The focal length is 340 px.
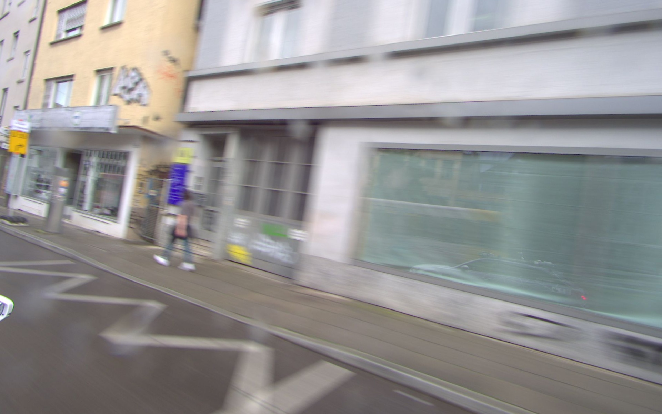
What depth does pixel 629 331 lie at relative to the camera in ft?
13.6

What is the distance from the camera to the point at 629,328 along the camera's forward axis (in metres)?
4.15

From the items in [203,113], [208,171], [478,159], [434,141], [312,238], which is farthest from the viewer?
[208,171]

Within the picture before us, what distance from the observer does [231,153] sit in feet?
26.9

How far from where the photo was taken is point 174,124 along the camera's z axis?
11.1 meters

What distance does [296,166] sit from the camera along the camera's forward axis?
294 inches

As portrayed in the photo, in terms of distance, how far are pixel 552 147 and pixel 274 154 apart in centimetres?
549

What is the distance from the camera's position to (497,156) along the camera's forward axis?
517 centimetres

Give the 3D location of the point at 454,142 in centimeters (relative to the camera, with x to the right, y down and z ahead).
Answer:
(196, -114, 546)

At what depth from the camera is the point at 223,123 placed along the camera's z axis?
827cm

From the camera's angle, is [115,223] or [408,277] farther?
[115,223]

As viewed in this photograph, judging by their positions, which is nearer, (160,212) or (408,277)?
(408,277)

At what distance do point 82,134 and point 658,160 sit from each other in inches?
555

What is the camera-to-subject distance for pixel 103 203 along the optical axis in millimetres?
12802

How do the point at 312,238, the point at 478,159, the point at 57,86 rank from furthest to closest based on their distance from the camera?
the point at 57,86
the point at 312,238
the point at 478,159

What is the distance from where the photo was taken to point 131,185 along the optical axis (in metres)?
10.4

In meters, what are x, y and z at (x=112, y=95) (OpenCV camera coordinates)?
(-7.42, -3.91, 11.49)

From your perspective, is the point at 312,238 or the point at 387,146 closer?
the point at 387,146

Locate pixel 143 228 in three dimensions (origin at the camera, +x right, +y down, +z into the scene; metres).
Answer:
(-5.90, 0.36, 10.61)

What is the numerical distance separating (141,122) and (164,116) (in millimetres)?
732

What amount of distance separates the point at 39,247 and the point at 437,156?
911cm

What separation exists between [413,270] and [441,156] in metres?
1.86

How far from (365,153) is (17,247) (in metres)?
8.21
